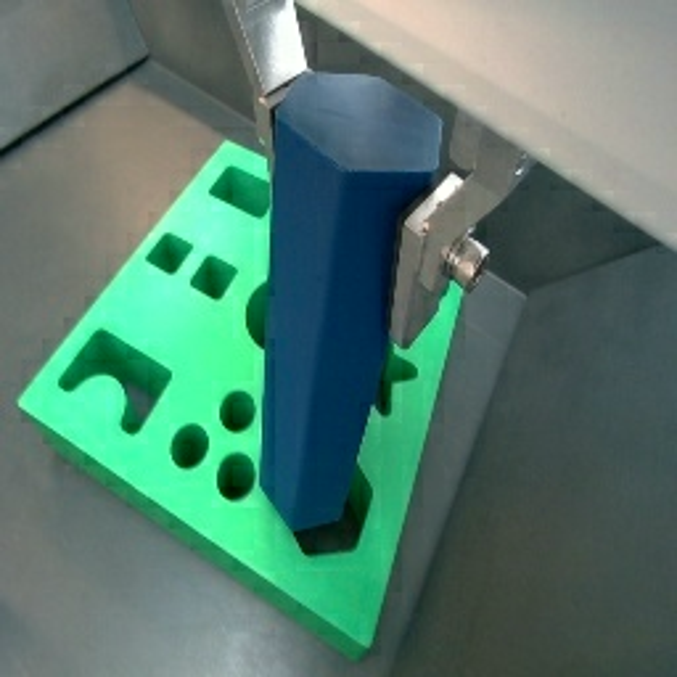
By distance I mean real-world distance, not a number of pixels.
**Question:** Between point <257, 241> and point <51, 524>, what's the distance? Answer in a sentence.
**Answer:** Measured in 3D, the distance from point <257, 241> to point <51, 524> is 20.0 cm.

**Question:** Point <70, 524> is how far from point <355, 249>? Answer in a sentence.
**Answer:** The estimated distance from point <70, 524> to point <355, 249> is 25.0 cm.

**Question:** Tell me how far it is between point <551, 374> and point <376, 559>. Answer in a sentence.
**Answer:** Measured in 3D, the distance from point <551, 374> to point <376, 559> is 17.2 cm.

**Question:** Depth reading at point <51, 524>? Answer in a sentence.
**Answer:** The picture puts point <51, 524> at a depth of 26.4 cm.

